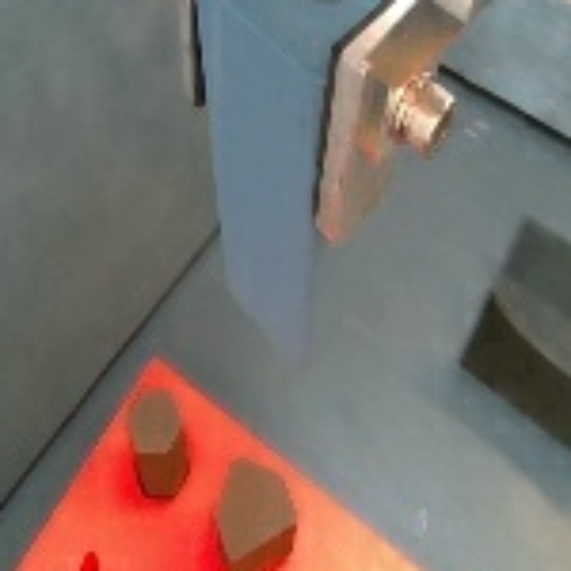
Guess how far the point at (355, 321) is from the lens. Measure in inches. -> 19.0 in
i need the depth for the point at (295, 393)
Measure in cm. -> 45.3 cm
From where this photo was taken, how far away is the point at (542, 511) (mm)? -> 425 mm
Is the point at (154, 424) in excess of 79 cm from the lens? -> no
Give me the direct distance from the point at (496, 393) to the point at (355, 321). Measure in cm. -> 11.2 cm
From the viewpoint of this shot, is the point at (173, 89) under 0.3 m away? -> no
